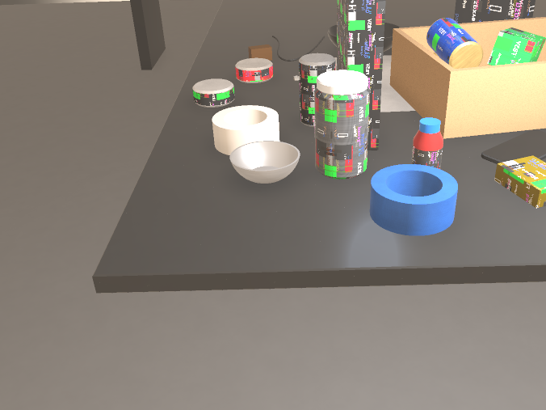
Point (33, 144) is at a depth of 273 cm.
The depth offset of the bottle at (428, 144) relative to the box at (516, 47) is -27 cm.
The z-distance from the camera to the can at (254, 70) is 132 cm.
